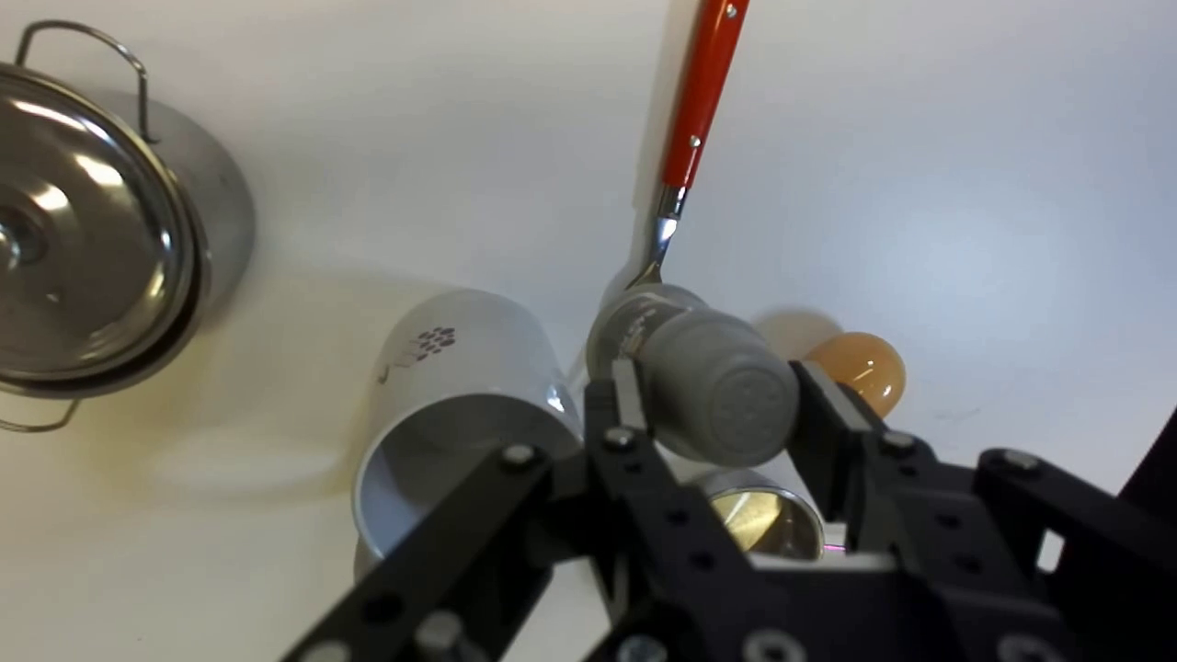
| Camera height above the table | 29 cm |
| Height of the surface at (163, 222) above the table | 7 cm |
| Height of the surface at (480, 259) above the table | 0 cm |
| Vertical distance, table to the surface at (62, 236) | 8 cm |
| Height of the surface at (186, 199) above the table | 7 cm |
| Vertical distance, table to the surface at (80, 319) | 8 cm |
